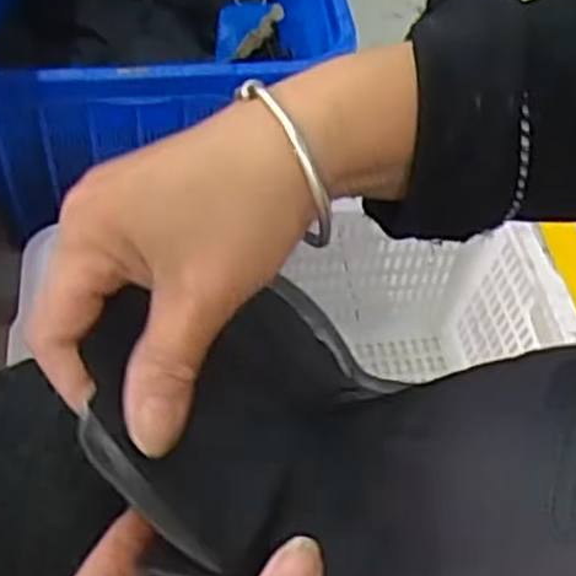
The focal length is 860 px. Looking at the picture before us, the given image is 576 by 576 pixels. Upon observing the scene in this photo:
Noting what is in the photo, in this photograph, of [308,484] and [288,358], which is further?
[288,358]

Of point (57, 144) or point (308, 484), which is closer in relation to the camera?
point (308, 484)

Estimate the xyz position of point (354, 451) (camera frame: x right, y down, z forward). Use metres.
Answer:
(0.023, 0.057, 0.312)

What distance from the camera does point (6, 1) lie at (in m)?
1.295

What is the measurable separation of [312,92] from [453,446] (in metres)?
0.128

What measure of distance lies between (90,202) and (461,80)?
129 mm

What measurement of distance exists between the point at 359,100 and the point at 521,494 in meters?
0.134

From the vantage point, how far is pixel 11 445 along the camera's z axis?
0.344 metres

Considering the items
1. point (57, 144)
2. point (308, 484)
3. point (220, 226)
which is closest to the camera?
point (220, 226)

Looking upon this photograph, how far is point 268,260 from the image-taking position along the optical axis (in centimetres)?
28.5

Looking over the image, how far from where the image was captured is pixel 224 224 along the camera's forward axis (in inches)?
10.83

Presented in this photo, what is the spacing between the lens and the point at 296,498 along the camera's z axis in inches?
11.96

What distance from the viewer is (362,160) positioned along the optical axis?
290 millimetres

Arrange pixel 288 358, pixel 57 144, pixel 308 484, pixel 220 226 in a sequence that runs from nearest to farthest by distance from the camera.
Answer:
1. pixel 220 226
2. pixel 308 484
3. pixel 288 358
4. pixel 57 144

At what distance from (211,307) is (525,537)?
11.8cm

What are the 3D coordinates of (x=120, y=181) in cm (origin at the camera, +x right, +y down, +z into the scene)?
(-5.5, -3.5, 27.8)

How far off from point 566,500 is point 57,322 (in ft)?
0.552

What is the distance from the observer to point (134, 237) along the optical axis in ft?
0.906

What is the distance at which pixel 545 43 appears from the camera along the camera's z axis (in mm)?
286

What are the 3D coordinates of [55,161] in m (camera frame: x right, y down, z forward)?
(-0.283, -0.154, 1.029)

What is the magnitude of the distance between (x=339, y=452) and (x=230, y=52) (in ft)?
3.408

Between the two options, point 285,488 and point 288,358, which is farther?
point 288,358

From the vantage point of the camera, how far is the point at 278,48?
1.281 meters
